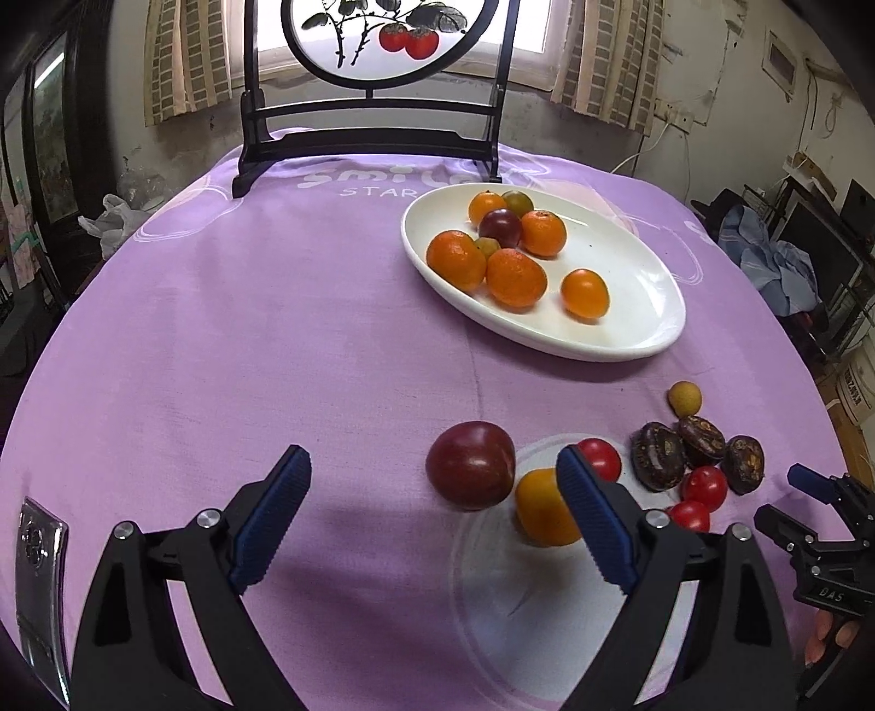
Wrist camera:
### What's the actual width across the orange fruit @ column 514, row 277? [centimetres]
Approx. 4.3 centimetres

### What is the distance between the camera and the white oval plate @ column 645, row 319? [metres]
Approx. 0.246 metres

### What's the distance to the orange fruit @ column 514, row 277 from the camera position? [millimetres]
Approx. 213 millimetres

